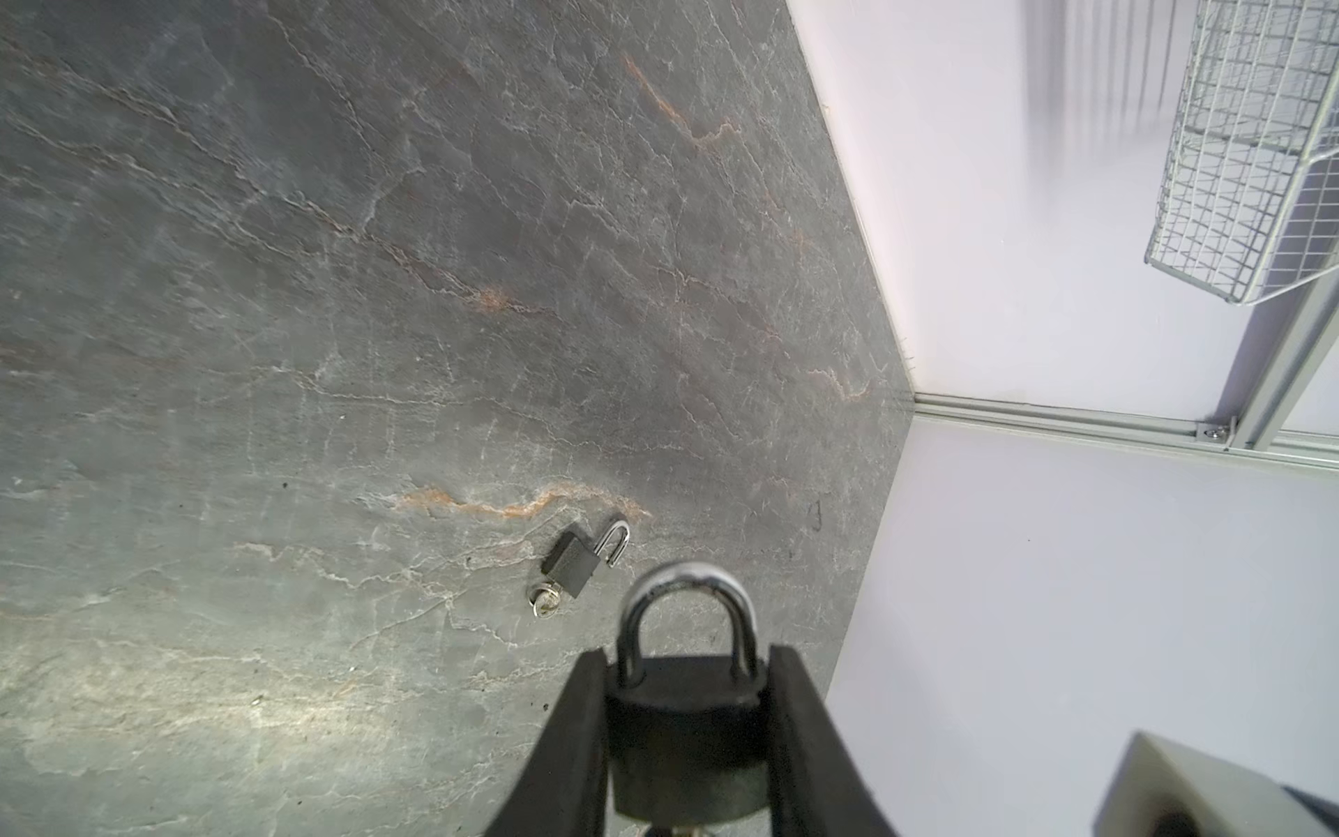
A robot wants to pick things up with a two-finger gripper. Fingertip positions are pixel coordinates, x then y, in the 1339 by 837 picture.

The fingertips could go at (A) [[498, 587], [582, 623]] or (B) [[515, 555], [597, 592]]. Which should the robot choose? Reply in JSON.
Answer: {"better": "B", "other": "slips"}

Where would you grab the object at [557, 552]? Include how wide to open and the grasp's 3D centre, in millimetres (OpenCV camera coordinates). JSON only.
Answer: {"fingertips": [[531, 539], [598, 581]], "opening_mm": 67, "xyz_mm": [-72, 90, 304]}

